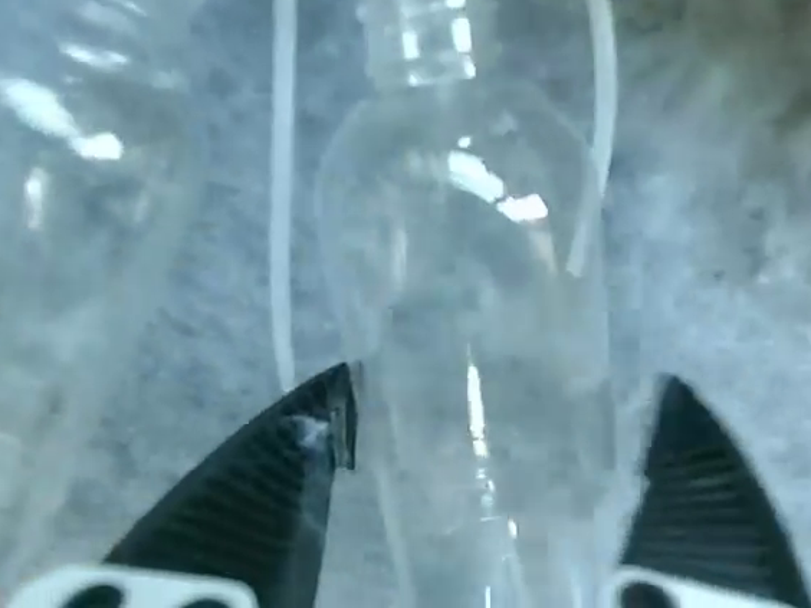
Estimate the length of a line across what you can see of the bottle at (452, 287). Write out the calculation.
True size ≈ 5.0 cm
Edges: (332, 297), (602, 276)
Size in pixels = sqrt((602 - 332)^2 + (297 - 276)^2) = 271 px
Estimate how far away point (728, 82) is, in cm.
10.8
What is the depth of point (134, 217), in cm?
12.0
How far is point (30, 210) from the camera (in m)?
0.12
